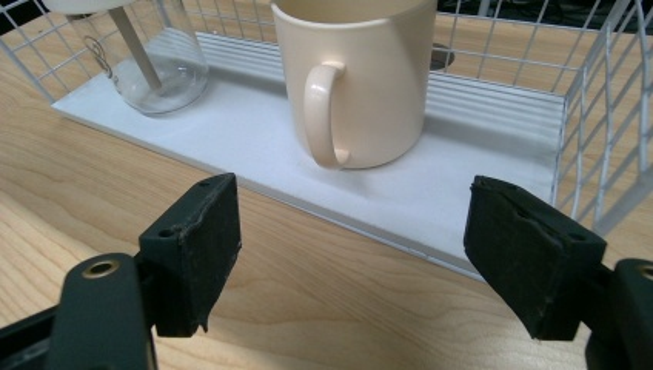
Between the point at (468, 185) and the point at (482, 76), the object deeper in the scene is the point at (482, 76).
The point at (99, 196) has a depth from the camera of 241 mm.
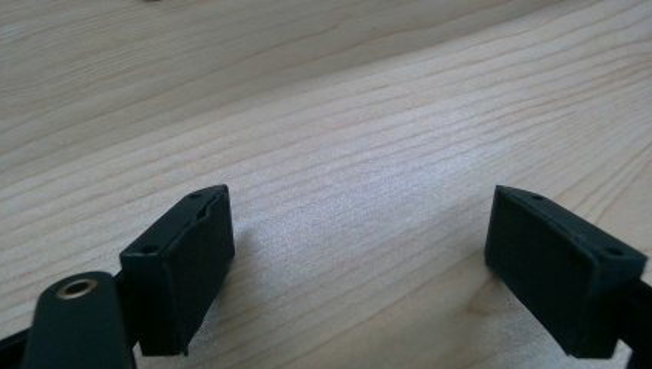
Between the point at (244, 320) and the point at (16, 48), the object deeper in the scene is the point at (16, 48).
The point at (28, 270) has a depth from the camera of 102 mm.
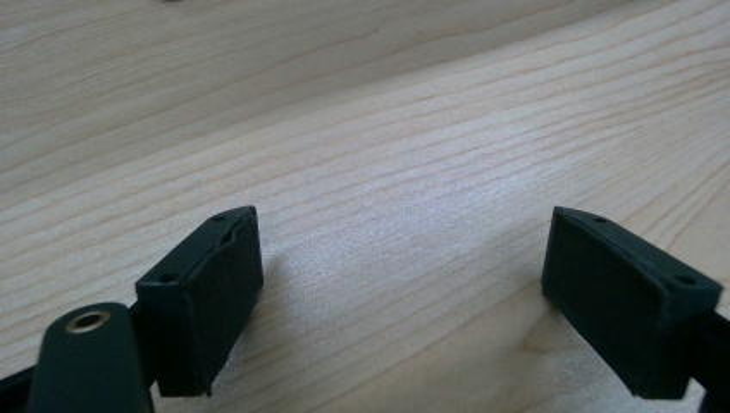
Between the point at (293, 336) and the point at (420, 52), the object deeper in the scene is the point at (420, 52).
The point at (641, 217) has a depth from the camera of 113 mm.
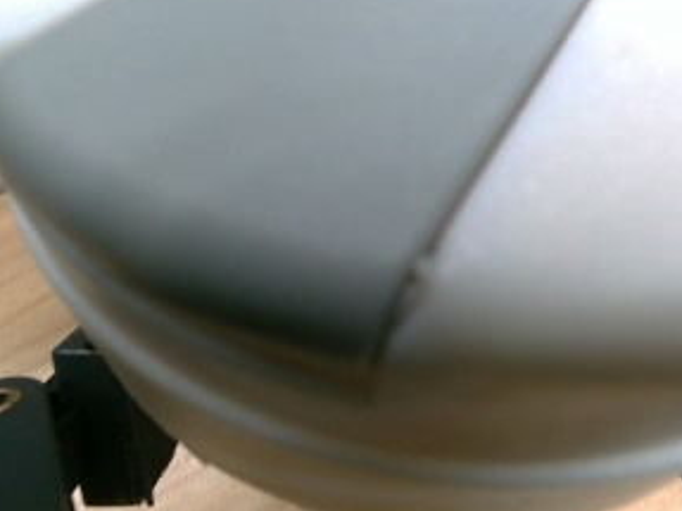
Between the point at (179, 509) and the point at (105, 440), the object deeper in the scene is the point at (179, 509).
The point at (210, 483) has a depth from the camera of 145 mm.
